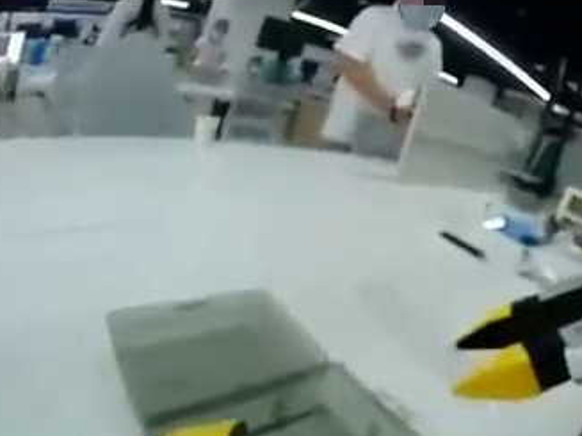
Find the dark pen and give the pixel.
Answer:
(465, 244)
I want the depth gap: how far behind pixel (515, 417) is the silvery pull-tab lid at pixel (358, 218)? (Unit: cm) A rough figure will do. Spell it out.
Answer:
silvery pull-tab lid not found
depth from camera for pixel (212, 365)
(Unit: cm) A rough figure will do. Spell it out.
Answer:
twenty-nine centimetres
